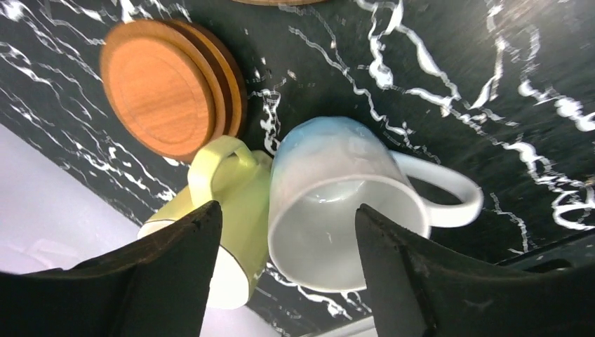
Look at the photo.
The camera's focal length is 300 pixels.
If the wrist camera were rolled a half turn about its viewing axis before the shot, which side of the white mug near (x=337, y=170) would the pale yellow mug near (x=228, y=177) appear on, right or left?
right

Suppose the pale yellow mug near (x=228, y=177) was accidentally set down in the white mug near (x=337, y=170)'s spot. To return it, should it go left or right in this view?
left

